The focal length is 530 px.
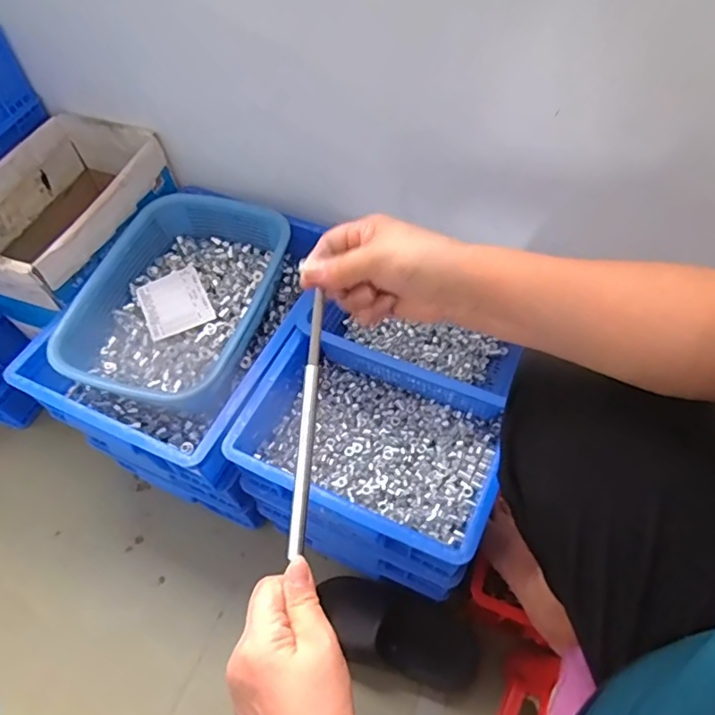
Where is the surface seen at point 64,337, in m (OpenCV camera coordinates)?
(-0.391, -0.027, 0.712)

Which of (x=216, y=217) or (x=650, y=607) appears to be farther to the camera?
(x=216, y=217)

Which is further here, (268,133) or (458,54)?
(268,133)

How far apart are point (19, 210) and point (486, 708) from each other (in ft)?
3.33

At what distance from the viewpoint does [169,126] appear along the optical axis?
81.1 cm

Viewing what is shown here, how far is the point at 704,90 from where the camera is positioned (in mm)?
509

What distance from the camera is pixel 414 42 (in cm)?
58.3

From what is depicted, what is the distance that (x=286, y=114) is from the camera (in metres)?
0.73

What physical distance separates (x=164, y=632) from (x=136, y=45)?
2.728 ft

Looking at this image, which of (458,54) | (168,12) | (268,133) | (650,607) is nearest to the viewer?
(650,607)

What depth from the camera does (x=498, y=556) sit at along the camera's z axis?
0.68 m

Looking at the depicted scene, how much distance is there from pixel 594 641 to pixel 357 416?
1.236 ft

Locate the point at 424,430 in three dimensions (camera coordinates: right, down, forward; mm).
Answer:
(88, 96, 701)

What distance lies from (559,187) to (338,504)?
1.554 ft

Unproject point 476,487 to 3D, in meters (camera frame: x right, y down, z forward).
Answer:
(0.142, 0.155, 0.634)

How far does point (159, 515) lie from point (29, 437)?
31.7 cm

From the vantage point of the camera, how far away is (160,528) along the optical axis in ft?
2.89

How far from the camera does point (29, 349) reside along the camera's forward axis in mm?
694

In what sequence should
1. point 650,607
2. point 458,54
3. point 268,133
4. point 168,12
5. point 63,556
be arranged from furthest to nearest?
point 63,556 > point 268,133 > point 168,12 > point 458,54 > point 650,607

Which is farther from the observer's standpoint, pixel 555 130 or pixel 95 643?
pixel 95 643

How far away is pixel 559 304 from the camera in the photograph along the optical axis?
364mm

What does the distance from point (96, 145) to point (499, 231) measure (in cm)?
66.6

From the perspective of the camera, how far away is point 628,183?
2.080 ft
